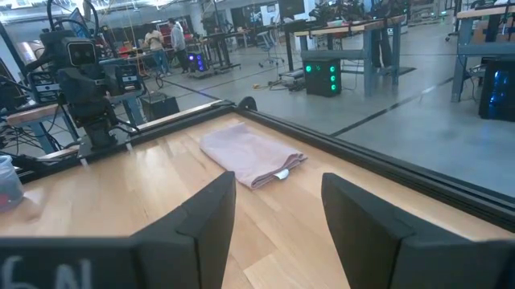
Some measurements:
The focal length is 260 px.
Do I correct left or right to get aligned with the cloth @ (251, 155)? Left
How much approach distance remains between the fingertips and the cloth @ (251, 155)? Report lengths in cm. 35.3 centimeters
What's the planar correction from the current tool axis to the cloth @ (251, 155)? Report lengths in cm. Left by 2.1 centimeters / down by 13.8 centimeters
